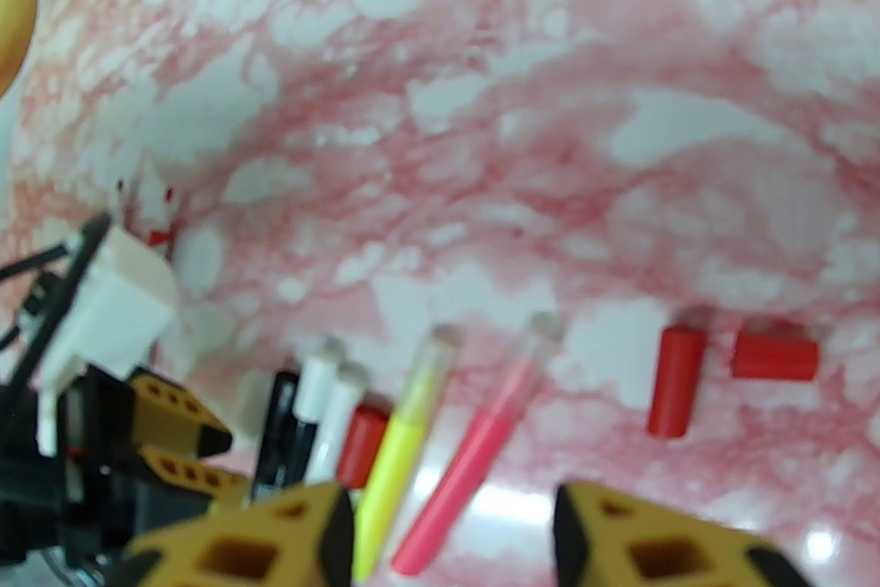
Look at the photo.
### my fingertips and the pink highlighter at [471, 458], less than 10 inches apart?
yes

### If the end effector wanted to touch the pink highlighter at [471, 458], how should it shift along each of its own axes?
right: 0.2 inches, down: 3.7 inches, forward: 3.6 inches

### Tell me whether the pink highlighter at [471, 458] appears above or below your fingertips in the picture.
above

